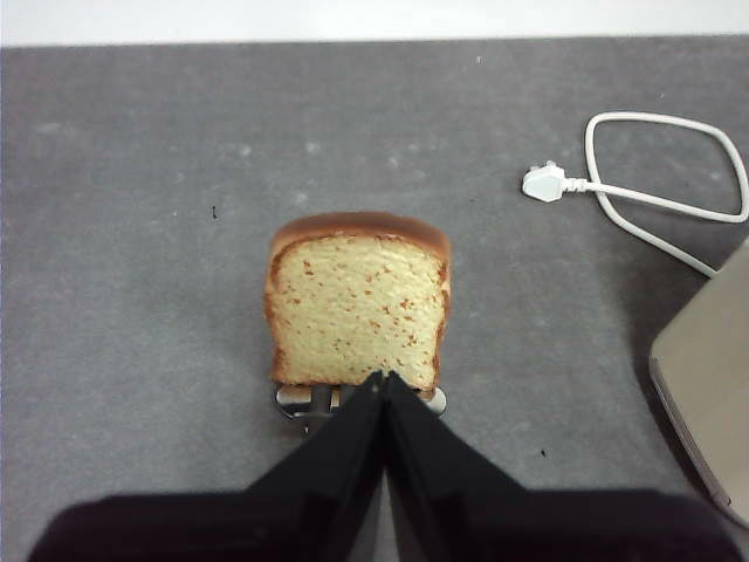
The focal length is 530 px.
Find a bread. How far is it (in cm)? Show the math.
Pixel: (357, 281)
Edges: (264, 294), (449, 303)
Apparent size = sqrt((449 - 264)**2 + (303 - 294)**2) = 185 px
Actual size ~ 10.6 cm
Depth = focal length * actual size / apparent size = 530 * 10.6 / 185 = 30.4 cm
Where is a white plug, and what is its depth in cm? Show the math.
Pixel: (544, 182)
Edges: (529, 171), (562, 193)
Apparent size = sqrt((562 - 529)**2 + (193 - 171)**2) = 40 px
Actual size ~ 3.7 cm
Depth = focal length * actual size / apparent size = 530 * 3.7 / 40 = 49.0 cm
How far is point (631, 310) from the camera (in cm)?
43.4
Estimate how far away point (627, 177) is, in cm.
53.5
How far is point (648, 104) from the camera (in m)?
0.617
